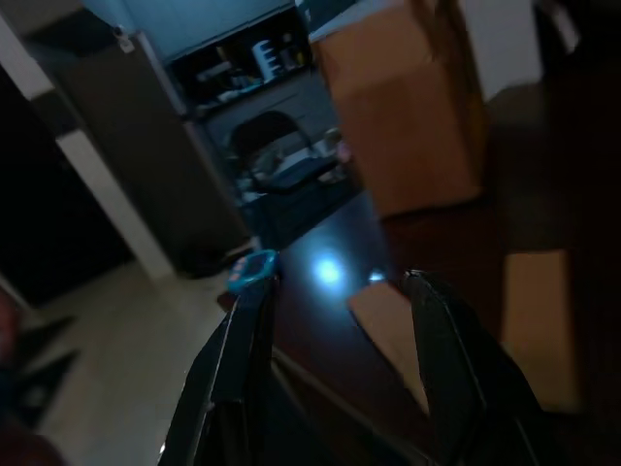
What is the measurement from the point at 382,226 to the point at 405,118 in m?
0.119

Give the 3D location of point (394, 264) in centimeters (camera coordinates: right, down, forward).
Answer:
(7.7, 3.5, 36.1)

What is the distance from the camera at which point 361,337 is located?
29.1cm

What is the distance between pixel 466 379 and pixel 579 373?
16.2cm

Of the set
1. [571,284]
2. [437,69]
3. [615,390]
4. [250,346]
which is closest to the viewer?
[250,346]

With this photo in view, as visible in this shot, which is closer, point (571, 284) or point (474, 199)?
point (571, 284)

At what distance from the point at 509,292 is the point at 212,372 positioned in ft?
0.792

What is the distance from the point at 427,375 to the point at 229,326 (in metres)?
0.049

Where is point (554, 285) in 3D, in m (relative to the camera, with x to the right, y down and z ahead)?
(0.155, 0.038, 0.248)

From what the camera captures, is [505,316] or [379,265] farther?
[379,265]

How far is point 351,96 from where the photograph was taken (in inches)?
15.70

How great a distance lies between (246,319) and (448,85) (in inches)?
14.06

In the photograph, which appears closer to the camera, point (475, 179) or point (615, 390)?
point (615, 390)

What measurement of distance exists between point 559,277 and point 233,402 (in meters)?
0.256

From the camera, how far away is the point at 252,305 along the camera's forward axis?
91 millimetres

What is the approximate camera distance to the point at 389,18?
0.368 meters

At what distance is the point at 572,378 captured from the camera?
0.188m

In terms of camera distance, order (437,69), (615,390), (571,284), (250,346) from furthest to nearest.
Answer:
(437,69)
(571,284)
(615,390)
(250,346)

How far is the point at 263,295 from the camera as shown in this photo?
9.7cm

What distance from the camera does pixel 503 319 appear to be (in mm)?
241

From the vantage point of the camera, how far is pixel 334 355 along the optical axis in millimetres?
286

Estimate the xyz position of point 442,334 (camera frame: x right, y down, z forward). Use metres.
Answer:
(0.029, 0.023, 0.085)

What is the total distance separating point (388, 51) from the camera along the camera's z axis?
1.236 ft
